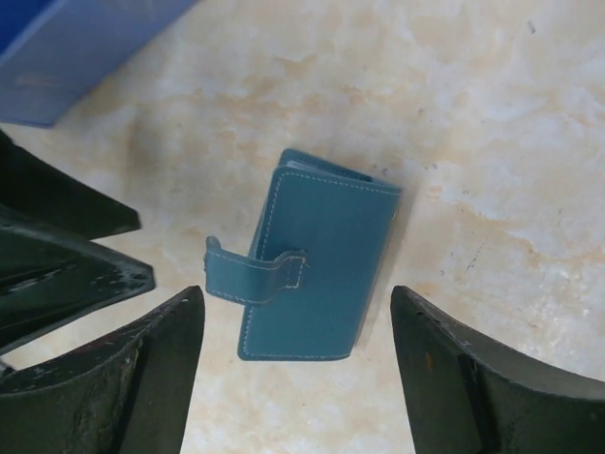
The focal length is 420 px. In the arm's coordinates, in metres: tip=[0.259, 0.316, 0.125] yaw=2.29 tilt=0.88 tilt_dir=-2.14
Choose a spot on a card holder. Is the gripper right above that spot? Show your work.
Card holder: pixel (301, 283)
Where the gripper would land: (343, 270)
Offset right in the picture ~ -0.019 m
Offset up in the picture ~ -0.006 m
Picture right, in the arm's axes = (cos(yaw), sin(yaw)) = (cos(2.29), sin(2.29)) = (-0.659, 0.752)
Picture up, in the arm's axes = (-sin(yaw), cos(yaw)) = (-0.752, -0.659)
Move = offset right * picture right + offset up * picture up = -0.019 * (-0.659, 0.752) + (-0.006) * (-0.752, -0.659) = (0.017, -0.010) m
New position = tip + move = (0.259, 0.316) + (0.017, -0.010) = (0.276, 0.306) m
Length of the move = sqrt(0.017**2 + (-0.010)**2) = 0.01972 m
Lined up (within 0.02 m)? 0.01972 < 0.02, so yes
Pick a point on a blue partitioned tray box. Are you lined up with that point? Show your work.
Blue partitioned tray box: pixel (33, 50)
Where the gripper would land: (343, 270)
Offset right in the picture ~ -0.175 m
Offset up in the picture ~ 0.122 m
Picture right, in the arm's axes = (cos(yaw), sin(yaw)) = (cos(2.29), sin(2.29)) = (-0.659, 0.752)
Picture up, in the arm's axes = (-sin(yaw), cos(yaw)) = (-0.752, -0.659)
Move = offset right * picture right + offset up * picture up = -0.175 * (-0.659, 0.752) + 0.122 * (-0.752, -0.659) = (0.024, -0.212) m
New position = tip + move = (0.259, 0.316) + (0.024, -0.212) = (0.283, 0.104) m
Length of the move = sqrt(0.024**2 + (-0.212)**2) = 0.213 m
Lined up (within 0.02 m)? 0.213 >= 0.02, so no
